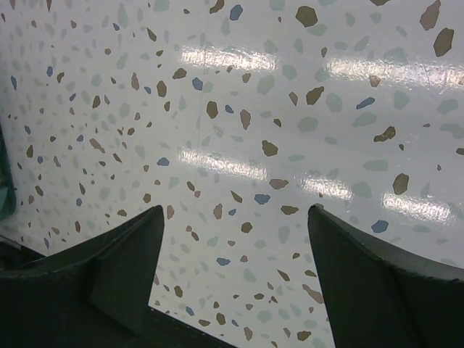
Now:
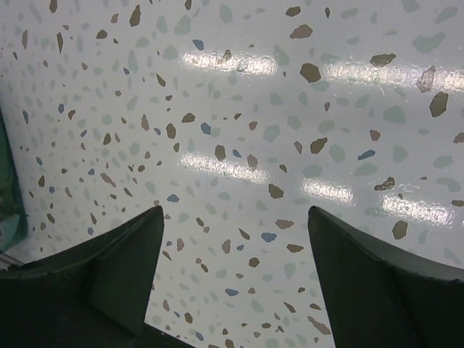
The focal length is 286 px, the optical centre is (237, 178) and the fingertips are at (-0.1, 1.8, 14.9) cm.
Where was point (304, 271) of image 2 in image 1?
[299, 235]
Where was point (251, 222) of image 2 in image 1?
[244, 183]
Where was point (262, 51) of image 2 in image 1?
out of view
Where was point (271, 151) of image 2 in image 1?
[265, 104]
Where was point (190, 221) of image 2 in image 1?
[180, 186]
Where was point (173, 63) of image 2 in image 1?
[164, 15]
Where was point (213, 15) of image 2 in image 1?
out of view
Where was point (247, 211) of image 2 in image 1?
[239, 172]
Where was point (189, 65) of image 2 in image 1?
[181, 16]
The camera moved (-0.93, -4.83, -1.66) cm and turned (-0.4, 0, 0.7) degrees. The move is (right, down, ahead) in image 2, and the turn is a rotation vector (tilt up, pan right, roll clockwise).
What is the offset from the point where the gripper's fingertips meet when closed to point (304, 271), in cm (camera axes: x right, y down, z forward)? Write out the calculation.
In image 1: (299, 235)
Lens distortion: small
Without the rotation = (299, 235) rotated by (0.4, 0, -0.7) degrees = (300, 232)
Parallax in y = 232 − 271 = -39 px
Pixels from centre = 232 − 178 = 54 px
Depth = (focal length × move down − pixels from centre × move ahead) ÷ parallax = (286 × (-4.83) − 54 × (-1.66)) ÷ (-39) = (-1381.38 − (-89.64)) ÷ (-39) = -1291.74 ÷ (-39) = 33.1 cm
Right of the camera = (x − centre x) × depth ÷ focal length = (304 − 237) × 33.1 ÷ 286 = 7.8 cm
Down from the camera = (y − centre y) × depth ÷ focal length = (271 − 178) × 33.1 ÷ 286 = 10.8 cm
From the fingertips = (right, down, depth) − fingertips = (7.8, 10.8, 33.1) − (-0.1, 1.8, 14.9) = (7.9, 9.0, 18.2) cm
Between the fingers? no
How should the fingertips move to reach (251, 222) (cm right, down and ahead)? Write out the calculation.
In image 1: (244, 183)
Lens distortion: small
Without the rotation = (244, 183) rotated by (0.4, 0, -0.7) degrees = (244, 181)
Parallax in y = 181 − 222 = -41 px
Pixels from centre = 181 − 178 = 3 px
Depth = (focal length × move down − pixels from centre × move ahead) ÷ parallax = (286 × (-4.83) − 3 × (-1.66)) ÷ (-41) = (-1381.38 − (-4.98)) ÷ (-41) = -1376.4 ÷ (-41) = 33.6 cm
Right of the camera = (x − centre x) × depth ÷ focal length = (251 − 237) × 33.6 ÷ 286 = 1.6 cm
Down from the camera = (y − centre y) × depth ÷ focal length = (222 − 178) × 33.6 ÷ 286 = 5.2 cm
From the fingertips = (right, down, depth) − fingertips = (1.6, 5.2, 33.6) − (-0.1, 1.8, 14.9) = (1.7, 3.4, 18.7) cm
Between the fingers? no
